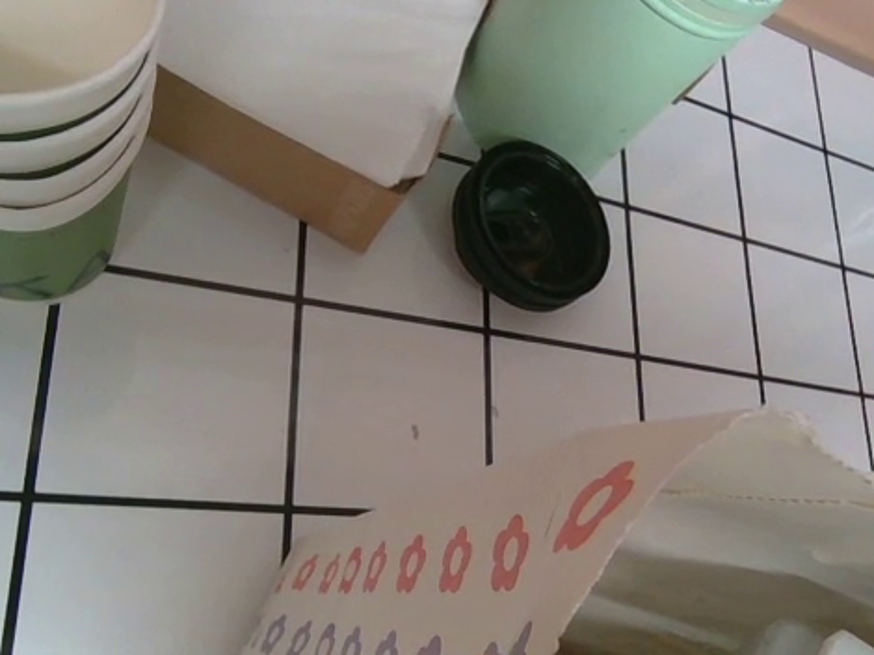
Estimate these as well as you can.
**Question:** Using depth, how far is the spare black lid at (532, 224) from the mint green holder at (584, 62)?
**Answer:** 8.7 cm

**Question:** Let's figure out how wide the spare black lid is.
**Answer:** 8.8 cm

